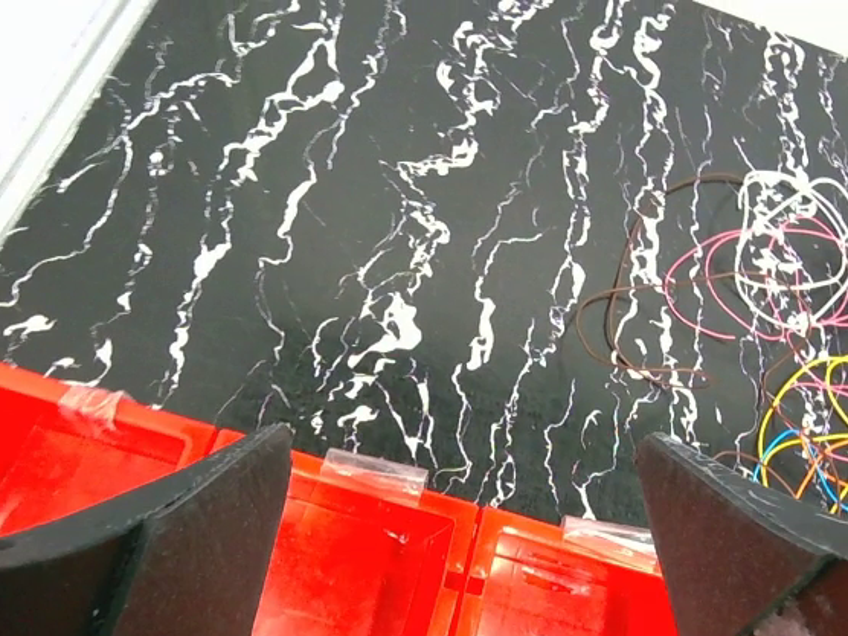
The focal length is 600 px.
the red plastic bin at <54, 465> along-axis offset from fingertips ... 8 centimetres.
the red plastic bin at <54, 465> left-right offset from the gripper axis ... 22 centimetres left.
